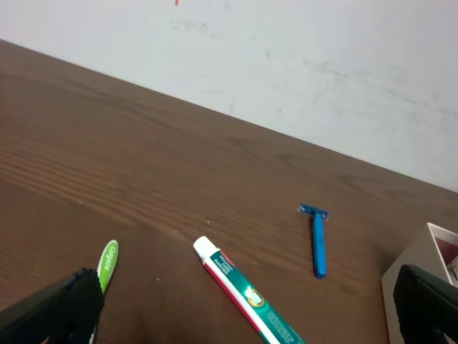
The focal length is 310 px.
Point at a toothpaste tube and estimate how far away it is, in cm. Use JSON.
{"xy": [267, 321], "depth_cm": 25.4}
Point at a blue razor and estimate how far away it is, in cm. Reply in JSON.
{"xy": [320, 215], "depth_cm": 39.3}
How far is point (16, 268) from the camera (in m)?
0.243
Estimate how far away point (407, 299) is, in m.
0.077
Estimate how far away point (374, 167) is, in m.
0.611
